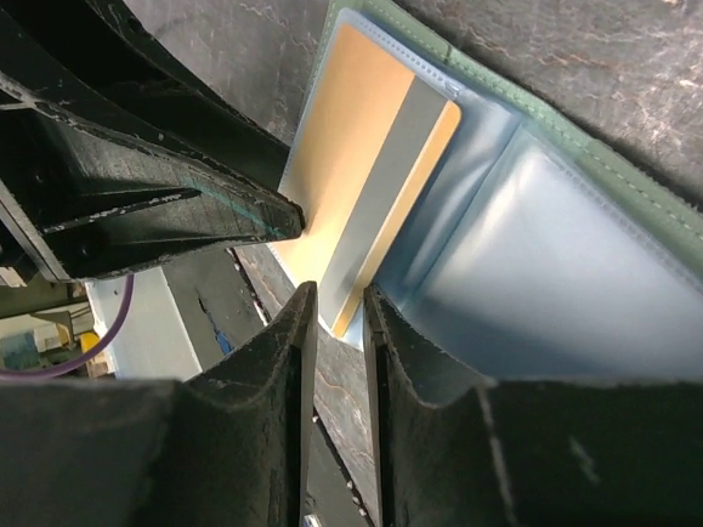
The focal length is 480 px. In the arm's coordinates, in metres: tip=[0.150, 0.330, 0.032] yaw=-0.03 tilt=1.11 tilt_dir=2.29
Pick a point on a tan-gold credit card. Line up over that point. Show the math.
Tan-gold credit card: pixel (378, 129)
Going straight down, the gripper lands at: (343, 292)
Error right in the image ≈ 0.014 m
Error up in the image ≈ 0.049 m
Image right, in the arm's axes = (cos(yaw), sin(yaw)) = (cos(-0.03), sin(-0.03)) = (1.000, -0.030)
Image up, in the arm's axes = (-sin(yaw), cos(yaw)) = (0.030, 1.000)
Move = error right * image right + error up * image up = 0.014 * (1.000, -0.030) + 0.049 * (0.030, 1.000) = (0.015, 0.049) m
Goal = tip + move = (0.150, 0.330) + (0.015, 0.049) = (0.165, 0.379) m
Distance to move = sqrt(0.015^2 + 0.049^2) = 0.051 m
Lined up before moving (within 0.02 m)? 0.051 >= 0.02, so no
